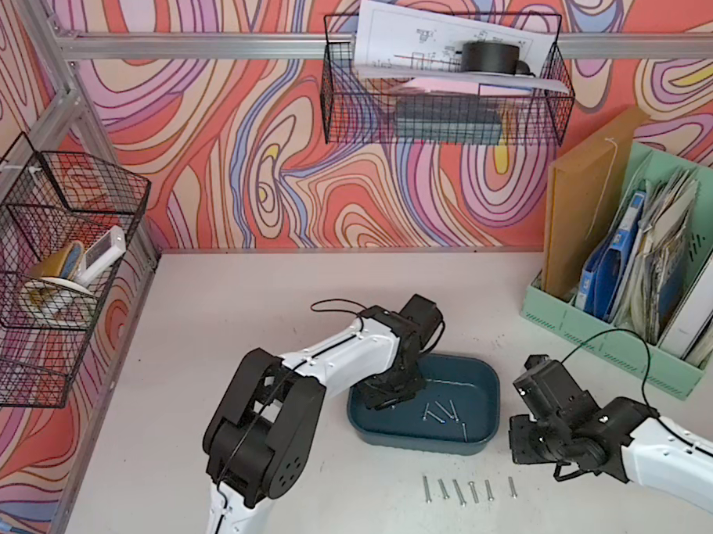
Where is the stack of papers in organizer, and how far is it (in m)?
(667, 198), 0.950 m
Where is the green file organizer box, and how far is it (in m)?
(660, 264), 0.910 m
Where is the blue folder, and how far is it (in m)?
(601, 279), 0.994 m
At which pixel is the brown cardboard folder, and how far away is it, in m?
(581, 186), 0.886 m
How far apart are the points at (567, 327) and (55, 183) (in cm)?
88.3
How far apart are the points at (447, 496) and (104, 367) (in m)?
0.687
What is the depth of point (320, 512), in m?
0.884
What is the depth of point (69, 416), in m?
0.979
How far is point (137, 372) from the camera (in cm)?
105.6
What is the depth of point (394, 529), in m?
0.869
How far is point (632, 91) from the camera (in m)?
1.002
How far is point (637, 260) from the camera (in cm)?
94.5
